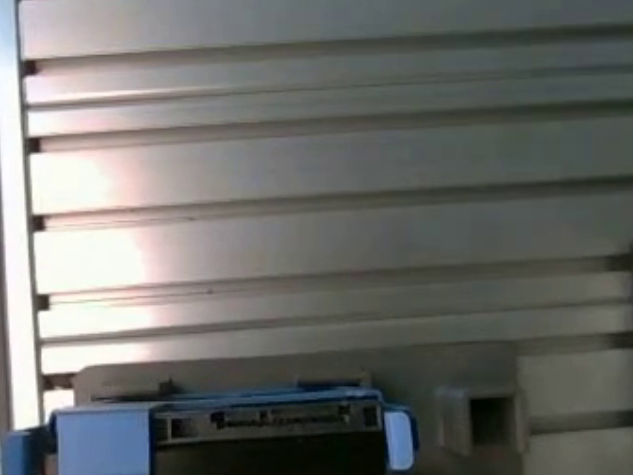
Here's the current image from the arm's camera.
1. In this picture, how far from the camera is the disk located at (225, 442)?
21.0cm
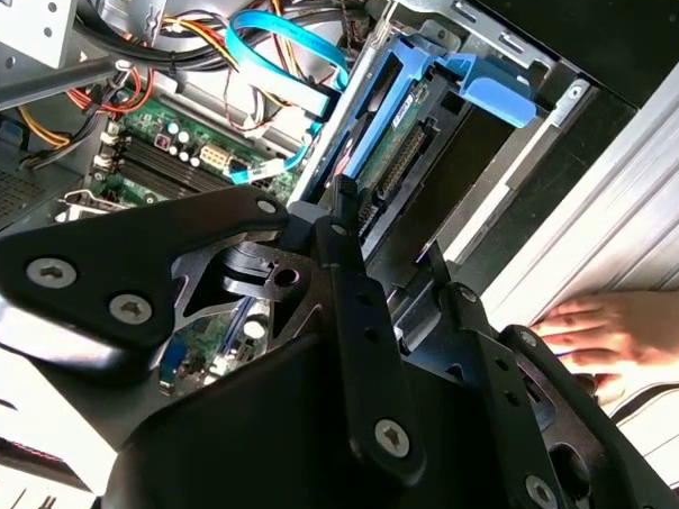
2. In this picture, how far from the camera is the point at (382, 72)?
17.9cm
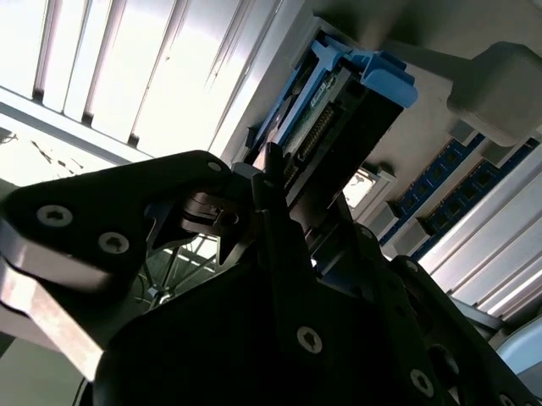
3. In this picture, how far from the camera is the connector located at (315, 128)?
12.3cm
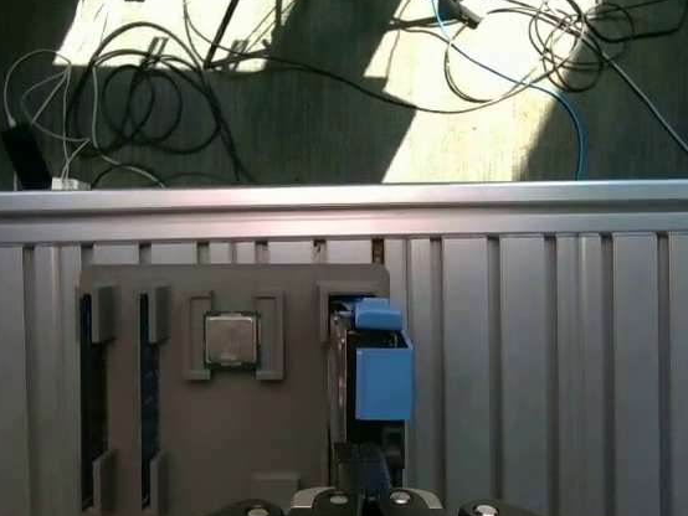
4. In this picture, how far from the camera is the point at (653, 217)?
34.5cm
